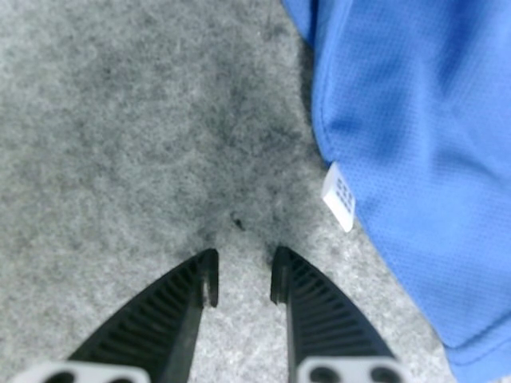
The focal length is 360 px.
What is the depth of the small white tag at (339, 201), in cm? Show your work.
Actual span: about 1.8 cm
Opposite edges: (326, 174), (352, 225)
Span in the image = sqrt((352 - 326)^2 + (225 - 174)^2) = 57 px
Depth = focal length * actual span / span in the image = 360 * 1.8 / 57 = 11.4 cm
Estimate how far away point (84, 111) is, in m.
0.116
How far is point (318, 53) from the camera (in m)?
0.114
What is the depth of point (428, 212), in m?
0.118
